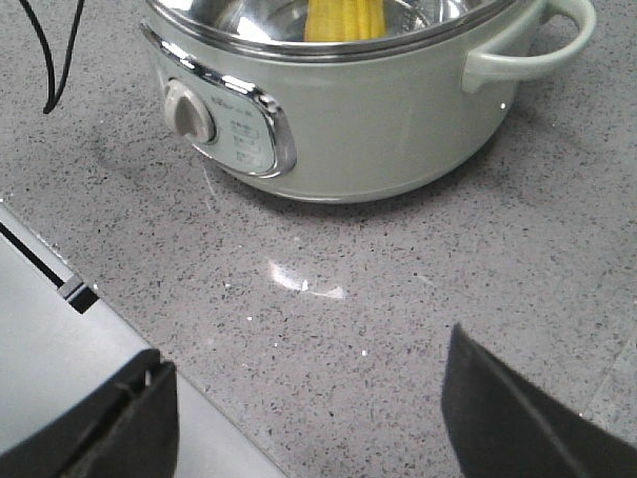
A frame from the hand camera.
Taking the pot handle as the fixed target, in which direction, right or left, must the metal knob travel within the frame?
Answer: Right.
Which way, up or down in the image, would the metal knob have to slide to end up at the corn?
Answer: Up.
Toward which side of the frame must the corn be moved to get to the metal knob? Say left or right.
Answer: Left.
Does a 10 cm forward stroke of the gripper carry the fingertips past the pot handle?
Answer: No.
